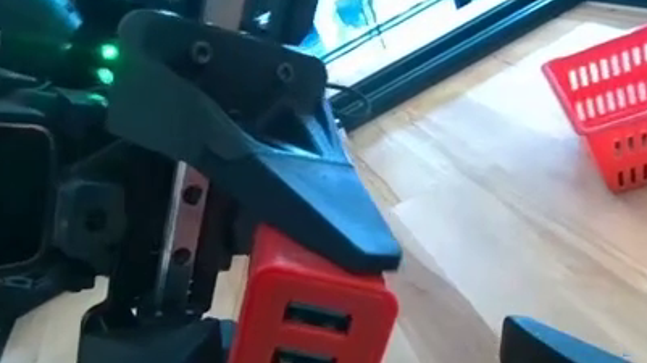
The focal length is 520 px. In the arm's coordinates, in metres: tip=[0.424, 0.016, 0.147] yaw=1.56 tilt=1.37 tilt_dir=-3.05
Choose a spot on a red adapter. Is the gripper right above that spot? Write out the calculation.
Red adapter: at (318, 310)
Going straight down, the gripper lands at: (374, 336)
Offset right in the picture ~ -0.003 m
Offset up in the picture ~ -0.010 m, after correcting for the viewing angle (in raw pixels, the point is above the landing spot)
Picture right, in the arm's axes = (cos(yaw), sin(yaw)) = (cos(1.56), sin(1.56)) = (0.011, 1.000)
Picture up, in the arm's axes = (-sin(yaw), cos(yaw)) = (-1.000, 0.011)
Move = offset right * picture right + offset up * picture up = -0.003 * (0.011, 1.000) + (-0.010) * (-1.000, 0.011) = (0.010, -0.003) m
Target = tip + move = (0.424, 0.016) + (0.010, -0.003) = (0.434, 0.013) m
Distance to move = sqrt(0.010**2 + (-0.003)**2) = 0.010 m
Lined up (within 0.02 m)? 0.010 < 0.02, so yes
